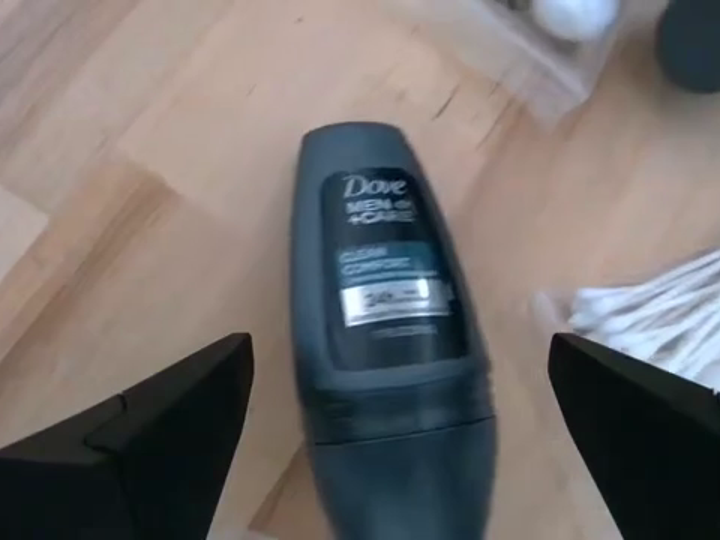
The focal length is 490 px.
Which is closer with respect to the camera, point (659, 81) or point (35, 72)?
point (35, 72)

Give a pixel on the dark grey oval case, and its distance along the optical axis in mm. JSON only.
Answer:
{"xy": [393, 314], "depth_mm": 106}

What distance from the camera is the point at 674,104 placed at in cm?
16.4

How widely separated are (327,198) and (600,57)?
0.350 ft

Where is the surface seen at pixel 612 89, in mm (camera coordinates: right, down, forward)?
(84, -60, 161)

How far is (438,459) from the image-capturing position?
10.0 centimetres

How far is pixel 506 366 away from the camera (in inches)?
5.73

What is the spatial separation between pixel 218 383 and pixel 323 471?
33 mm

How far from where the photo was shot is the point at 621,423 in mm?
82

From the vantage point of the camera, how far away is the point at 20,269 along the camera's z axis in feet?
0.429

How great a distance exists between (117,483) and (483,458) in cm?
7.6

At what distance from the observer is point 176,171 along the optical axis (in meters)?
0.140

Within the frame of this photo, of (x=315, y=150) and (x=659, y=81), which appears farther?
(x=659, y=81)

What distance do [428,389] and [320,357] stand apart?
24 mm

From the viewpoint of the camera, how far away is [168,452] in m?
0.070

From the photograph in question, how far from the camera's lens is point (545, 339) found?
0.145 m

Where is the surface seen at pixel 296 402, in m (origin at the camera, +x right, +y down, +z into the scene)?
(-0.018, 0.037, 0.136)

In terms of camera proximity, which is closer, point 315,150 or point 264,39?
point 315,150
